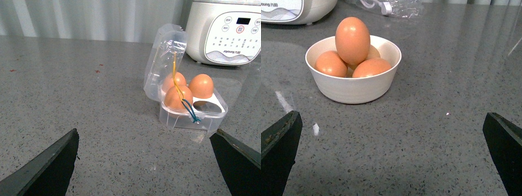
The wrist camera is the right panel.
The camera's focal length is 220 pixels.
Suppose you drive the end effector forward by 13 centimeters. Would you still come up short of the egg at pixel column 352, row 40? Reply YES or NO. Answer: YES
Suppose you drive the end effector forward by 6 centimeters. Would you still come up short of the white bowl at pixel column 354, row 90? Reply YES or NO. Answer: YES
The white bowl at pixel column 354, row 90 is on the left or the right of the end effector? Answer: left
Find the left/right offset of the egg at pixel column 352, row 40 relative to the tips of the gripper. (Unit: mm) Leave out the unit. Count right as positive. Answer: -29
